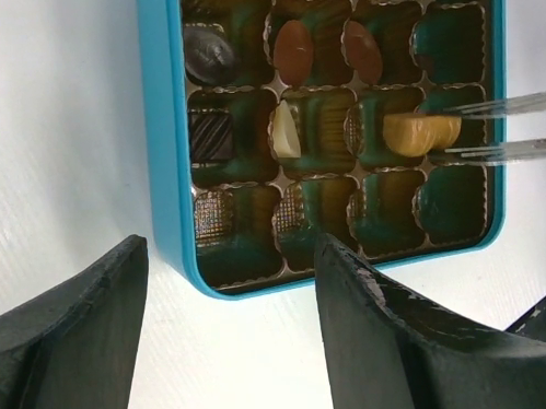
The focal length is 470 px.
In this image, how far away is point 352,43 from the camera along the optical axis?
243mm

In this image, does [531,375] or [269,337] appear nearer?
[531,375]

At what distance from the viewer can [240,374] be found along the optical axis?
0.27 meters

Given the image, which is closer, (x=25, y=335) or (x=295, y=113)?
(x=25, y=335)

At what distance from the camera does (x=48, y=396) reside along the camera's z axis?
0.07m

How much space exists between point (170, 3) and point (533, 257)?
0.34m

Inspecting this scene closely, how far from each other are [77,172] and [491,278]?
0.979 feet

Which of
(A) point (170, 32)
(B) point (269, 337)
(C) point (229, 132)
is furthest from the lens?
(B) point (269, 337)

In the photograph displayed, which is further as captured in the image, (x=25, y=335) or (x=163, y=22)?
(x=163, y=22)

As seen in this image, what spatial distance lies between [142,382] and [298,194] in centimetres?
12.9

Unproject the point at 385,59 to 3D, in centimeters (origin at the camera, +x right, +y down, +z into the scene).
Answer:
(5.9, -7.7, 25.4)

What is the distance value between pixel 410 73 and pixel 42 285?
21.3 centimetres

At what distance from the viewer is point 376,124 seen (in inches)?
10.10

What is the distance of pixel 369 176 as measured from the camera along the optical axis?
0.869ft

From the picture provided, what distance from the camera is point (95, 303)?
9.1 cm

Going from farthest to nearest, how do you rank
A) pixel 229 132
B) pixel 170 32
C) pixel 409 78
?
pixel 409 78
pixel 229 132
pixel 170 32

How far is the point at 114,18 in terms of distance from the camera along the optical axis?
0.22 metres

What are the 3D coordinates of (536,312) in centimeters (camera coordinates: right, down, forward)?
(20.5, 8.4, 38.7)

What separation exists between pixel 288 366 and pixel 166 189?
144 mm

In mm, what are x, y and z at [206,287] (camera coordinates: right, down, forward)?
(-28, 34, 193)

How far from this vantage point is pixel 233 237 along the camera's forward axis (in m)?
0.25

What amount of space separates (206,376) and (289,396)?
0.189 ft

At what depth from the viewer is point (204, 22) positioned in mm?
221
